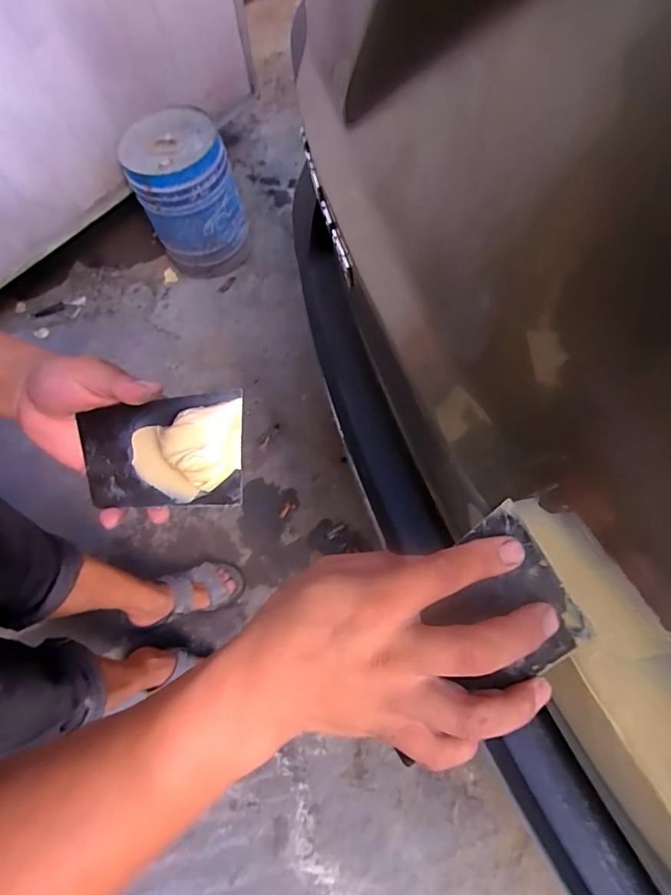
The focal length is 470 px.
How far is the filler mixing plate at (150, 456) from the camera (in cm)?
31.4
